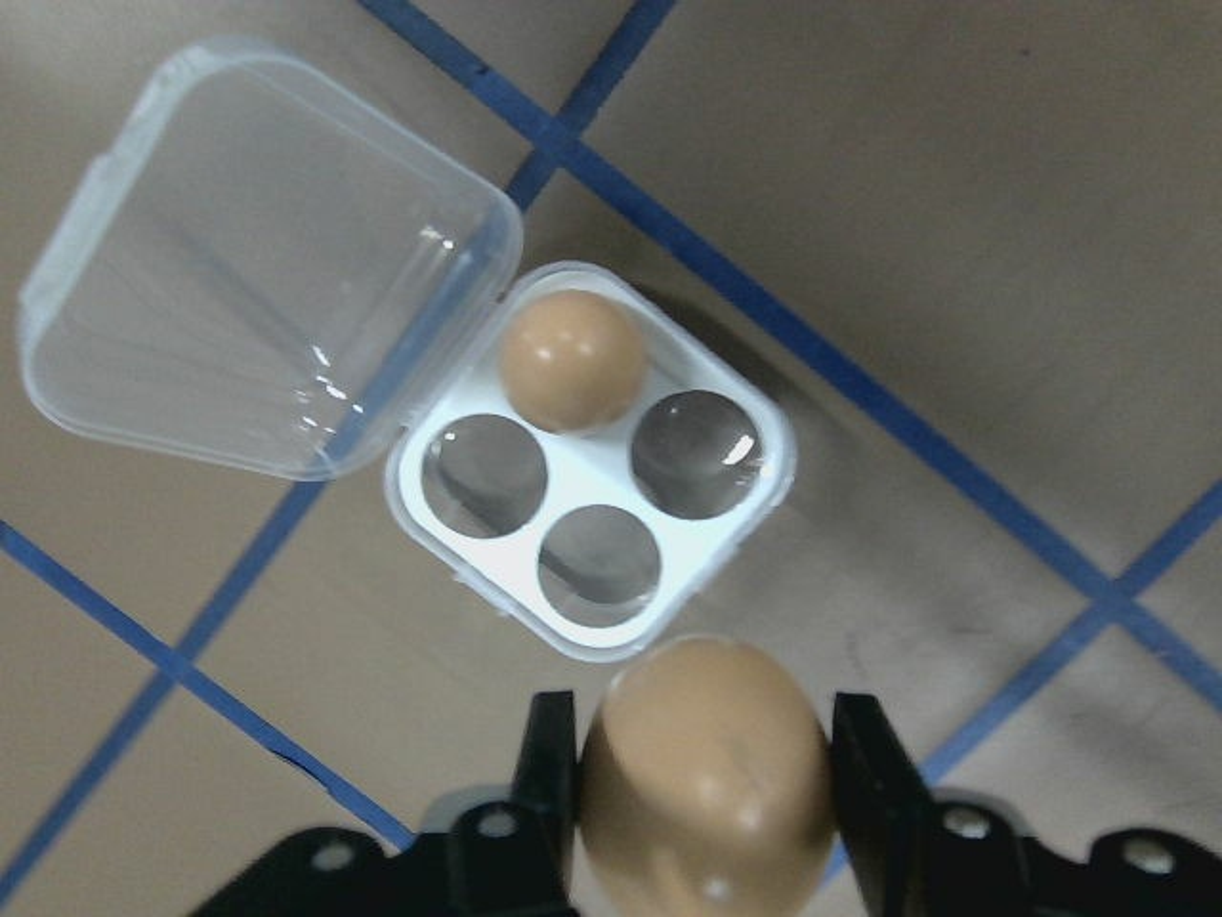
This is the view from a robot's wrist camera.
Answer: to be horizontally centred in the photo, the lid moves right.
The brown egg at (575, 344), compared to the lid, appears on the right side in the image.
